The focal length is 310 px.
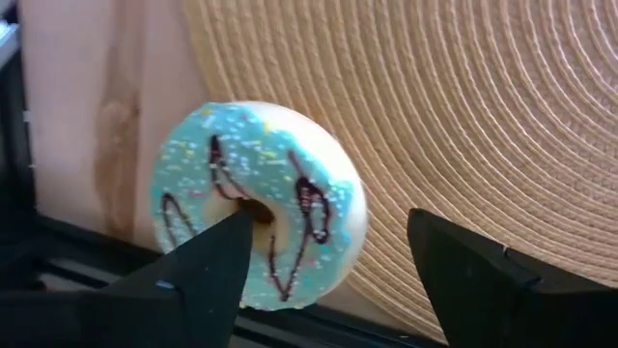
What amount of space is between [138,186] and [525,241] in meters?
0.16

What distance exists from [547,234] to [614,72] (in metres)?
0.06

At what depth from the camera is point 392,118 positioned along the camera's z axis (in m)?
0.11

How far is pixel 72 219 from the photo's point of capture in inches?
6.06

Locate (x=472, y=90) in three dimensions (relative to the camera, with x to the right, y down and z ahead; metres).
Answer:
(0.056, -0.028, 0.105)

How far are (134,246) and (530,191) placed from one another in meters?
0.17

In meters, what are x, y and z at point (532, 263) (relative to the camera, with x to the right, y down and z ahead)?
(0.050, 0.020, 0.069)

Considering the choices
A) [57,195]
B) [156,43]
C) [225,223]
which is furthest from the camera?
[57,195]

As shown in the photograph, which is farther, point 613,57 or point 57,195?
point 57,195

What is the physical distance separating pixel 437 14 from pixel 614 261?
11.4cm

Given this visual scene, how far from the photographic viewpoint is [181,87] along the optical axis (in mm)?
120

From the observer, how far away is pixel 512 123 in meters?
0.11

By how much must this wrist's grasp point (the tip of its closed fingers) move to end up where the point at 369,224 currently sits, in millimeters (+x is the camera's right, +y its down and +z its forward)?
(15, 3, 19)

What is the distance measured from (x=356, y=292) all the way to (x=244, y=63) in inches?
4.23

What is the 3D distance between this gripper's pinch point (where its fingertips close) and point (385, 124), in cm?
4.0

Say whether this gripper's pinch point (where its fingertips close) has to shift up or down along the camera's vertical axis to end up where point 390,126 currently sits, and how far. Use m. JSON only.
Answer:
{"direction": "up", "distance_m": 0.035}

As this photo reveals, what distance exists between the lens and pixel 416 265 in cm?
10.5

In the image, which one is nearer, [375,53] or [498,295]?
[498,295]

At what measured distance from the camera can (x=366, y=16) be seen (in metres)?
0.10

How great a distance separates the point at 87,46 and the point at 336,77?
97 millimetres

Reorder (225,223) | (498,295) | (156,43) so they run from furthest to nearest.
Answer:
(156,43), (225,223), (498,295)

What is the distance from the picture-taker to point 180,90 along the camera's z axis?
120mm

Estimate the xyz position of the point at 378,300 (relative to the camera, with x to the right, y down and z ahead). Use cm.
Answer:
(3.2, 5.8, 14.1)

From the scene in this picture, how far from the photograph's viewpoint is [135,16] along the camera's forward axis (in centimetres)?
11.3

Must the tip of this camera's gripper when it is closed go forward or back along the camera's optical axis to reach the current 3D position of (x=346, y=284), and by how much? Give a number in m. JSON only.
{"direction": "forward", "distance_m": 0.032}

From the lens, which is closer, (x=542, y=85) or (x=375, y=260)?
(x=542, y=85)

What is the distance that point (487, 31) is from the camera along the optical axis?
98mm
